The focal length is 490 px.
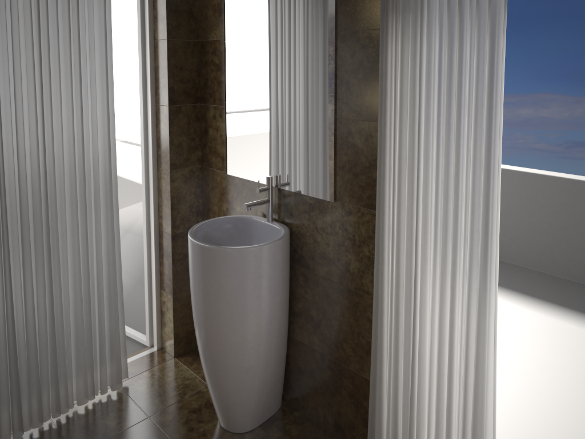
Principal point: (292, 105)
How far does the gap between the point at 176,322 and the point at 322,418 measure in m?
0.98

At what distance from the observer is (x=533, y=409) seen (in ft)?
7.90

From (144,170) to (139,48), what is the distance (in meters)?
0.69

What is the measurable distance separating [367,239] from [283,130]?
629mm

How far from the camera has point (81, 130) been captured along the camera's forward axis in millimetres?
2310

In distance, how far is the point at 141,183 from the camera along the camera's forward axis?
283 cm

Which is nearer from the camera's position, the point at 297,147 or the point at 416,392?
the point at 416,392

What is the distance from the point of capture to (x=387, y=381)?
75.3 inches

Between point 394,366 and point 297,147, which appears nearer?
point 394,366

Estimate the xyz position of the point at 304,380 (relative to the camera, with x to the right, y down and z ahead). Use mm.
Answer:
(55, 1287, 2316)

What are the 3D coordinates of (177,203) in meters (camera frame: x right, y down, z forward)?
(-0.64, 0.54, 2.74)

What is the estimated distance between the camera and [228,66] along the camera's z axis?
8.46ft

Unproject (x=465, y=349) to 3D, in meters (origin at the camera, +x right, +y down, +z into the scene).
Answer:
(0.59, 0.82, 1.67)

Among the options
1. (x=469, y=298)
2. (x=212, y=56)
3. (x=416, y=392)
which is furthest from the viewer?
(x=212, y=56)

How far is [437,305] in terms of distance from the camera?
177 cm

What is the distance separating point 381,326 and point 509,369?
52.3 inches

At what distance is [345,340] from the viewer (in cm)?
211

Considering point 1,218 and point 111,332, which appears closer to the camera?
point 1,218

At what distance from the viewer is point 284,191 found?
2336 millimetres

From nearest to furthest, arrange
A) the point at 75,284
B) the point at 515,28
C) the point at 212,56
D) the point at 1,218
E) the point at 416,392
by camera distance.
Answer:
the point at 416,392, the point at 1,218, the point at 75,284, the point at 212,56, the point at 515,28

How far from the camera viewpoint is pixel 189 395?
248 centimetres

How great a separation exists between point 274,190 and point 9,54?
131 cm

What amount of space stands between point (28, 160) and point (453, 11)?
6.13 feet
